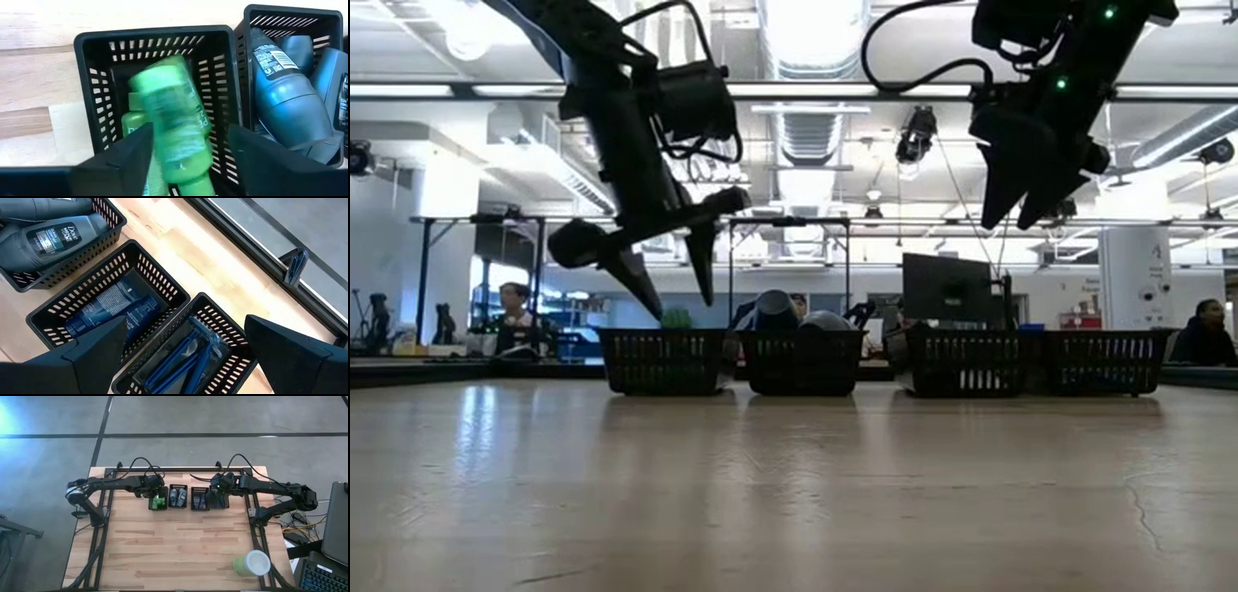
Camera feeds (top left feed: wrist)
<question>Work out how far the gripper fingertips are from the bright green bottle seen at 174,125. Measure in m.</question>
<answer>0.036</answer>
